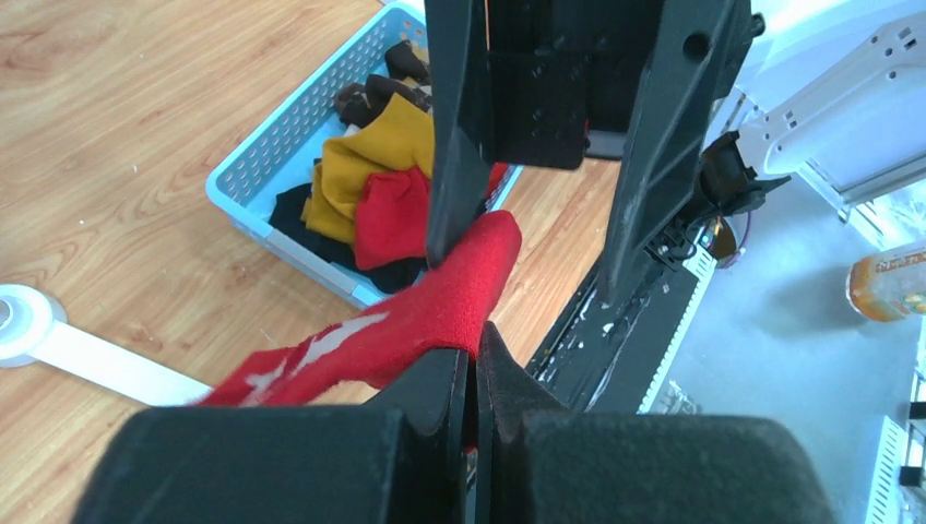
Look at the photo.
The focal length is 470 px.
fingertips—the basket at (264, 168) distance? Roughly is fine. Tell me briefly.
About 36cm straight-line.
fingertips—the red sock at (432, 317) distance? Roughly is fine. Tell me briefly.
About 3cm straight-line.
